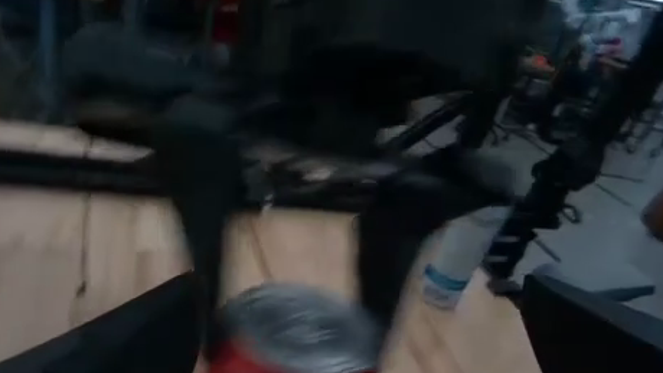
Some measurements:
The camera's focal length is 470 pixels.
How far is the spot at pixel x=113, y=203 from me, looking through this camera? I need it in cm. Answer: 57.6 cm
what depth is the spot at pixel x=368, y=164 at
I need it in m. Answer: 0.186 m
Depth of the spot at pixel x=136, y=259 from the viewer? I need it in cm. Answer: 49.4 cm
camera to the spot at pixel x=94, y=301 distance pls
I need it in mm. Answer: 427 mm
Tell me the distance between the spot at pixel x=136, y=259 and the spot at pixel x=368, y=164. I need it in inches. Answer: 15.4 in
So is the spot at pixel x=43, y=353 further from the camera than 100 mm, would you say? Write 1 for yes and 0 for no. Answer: 0
